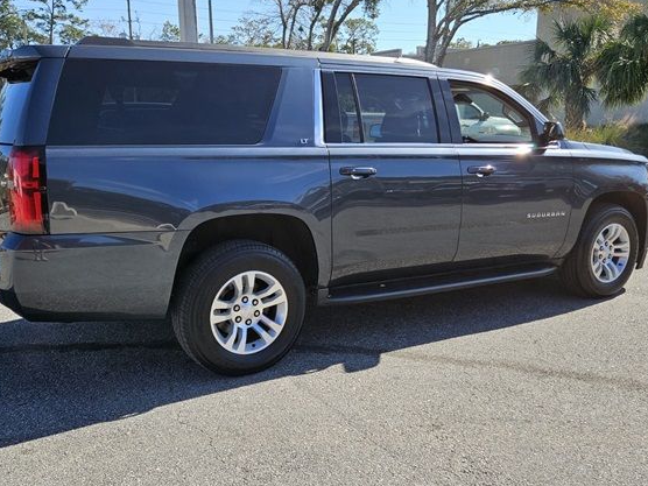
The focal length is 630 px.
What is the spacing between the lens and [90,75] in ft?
11.3

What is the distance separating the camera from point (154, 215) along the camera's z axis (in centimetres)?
348

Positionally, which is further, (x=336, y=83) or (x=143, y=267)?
(x=336, y=83)

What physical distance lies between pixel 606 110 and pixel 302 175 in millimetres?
20266

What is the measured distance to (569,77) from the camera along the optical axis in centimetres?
2079

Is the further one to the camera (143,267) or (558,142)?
(558,142)

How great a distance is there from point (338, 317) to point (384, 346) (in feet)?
2.46

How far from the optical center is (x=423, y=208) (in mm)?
4408

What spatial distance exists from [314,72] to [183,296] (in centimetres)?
167

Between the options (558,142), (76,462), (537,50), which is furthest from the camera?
(537,50)

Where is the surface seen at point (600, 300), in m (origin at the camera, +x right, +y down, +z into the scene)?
(2.45, 0.51, 5.64)

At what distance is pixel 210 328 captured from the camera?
12.3 ft

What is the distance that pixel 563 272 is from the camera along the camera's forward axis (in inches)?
219

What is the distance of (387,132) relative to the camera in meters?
4.41

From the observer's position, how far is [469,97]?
5.11m

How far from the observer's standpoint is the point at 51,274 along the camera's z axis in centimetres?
333

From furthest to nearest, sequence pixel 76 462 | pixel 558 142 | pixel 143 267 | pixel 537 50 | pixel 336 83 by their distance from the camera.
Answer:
pixel 537 50, pixel 558 142, pixel 336 83, pixel 143 267, pixel 76 462

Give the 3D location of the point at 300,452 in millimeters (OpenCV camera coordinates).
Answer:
(-117, 1022, 3068)

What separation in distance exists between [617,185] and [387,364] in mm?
2787

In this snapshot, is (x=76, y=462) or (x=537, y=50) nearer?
(x=76, y=462)

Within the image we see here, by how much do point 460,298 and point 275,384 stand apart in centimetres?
237

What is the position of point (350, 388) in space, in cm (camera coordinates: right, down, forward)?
(16, 87, 379)

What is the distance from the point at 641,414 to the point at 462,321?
66.8 inches
